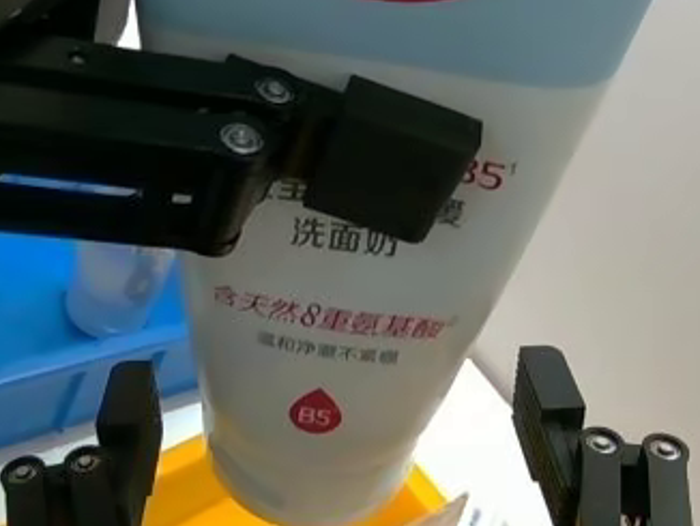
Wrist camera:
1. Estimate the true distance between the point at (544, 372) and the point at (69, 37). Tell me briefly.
Around 4.3 in, point to point.
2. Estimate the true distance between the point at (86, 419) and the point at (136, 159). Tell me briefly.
Around 13.5 in, point to point.
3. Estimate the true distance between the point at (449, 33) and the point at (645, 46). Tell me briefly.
Around 16.9 in, point to point.
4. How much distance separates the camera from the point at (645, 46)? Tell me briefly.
19.1 in.
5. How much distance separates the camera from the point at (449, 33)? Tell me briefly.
That's 3.9 in.
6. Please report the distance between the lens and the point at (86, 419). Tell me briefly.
That's 16.3 in.
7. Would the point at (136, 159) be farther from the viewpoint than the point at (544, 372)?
no
